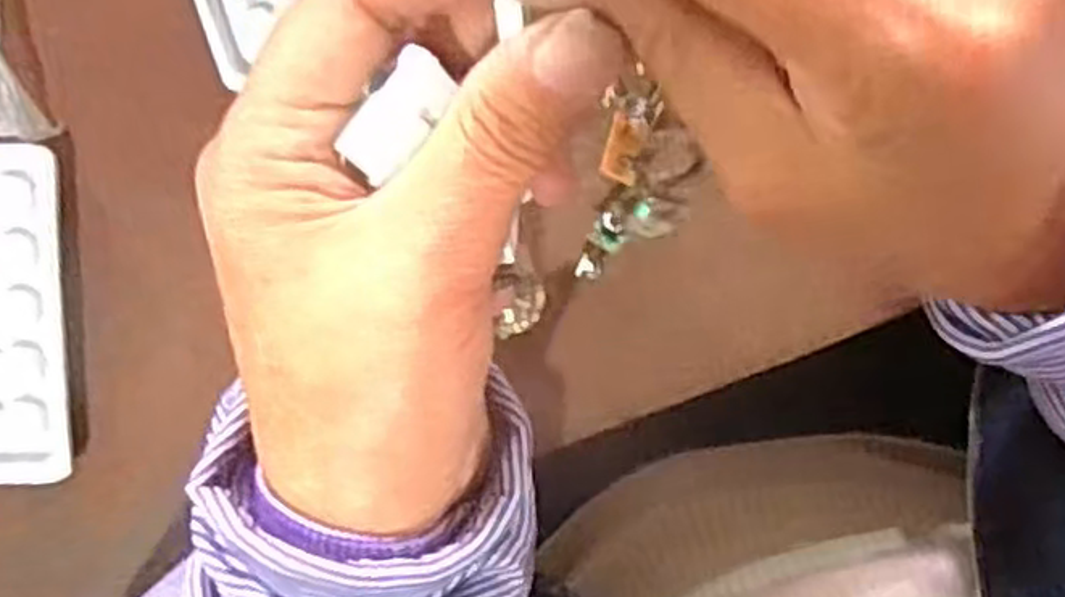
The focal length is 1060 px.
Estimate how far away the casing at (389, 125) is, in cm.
21.9
